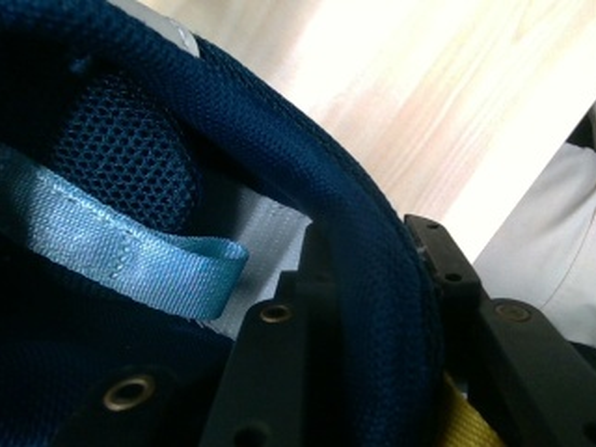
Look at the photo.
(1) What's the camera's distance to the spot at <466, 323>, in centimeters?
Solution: It's roughly 7.5 cm from the lens.
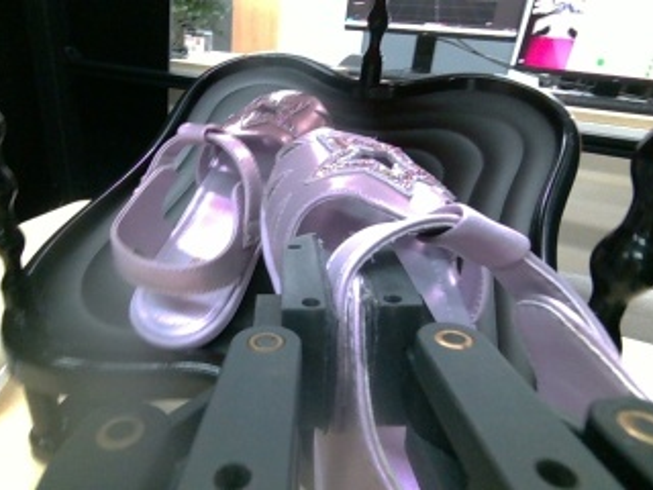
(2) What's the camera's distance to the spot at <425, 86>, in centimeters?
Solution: It's roughly 33.1 cm from the lens.
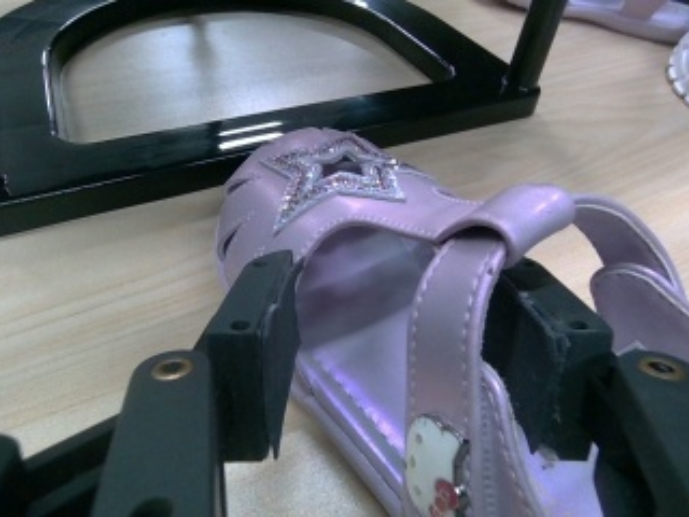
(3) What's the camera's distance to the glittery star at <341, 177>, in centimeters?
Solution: It's roughly 10.9 cm from the lens.
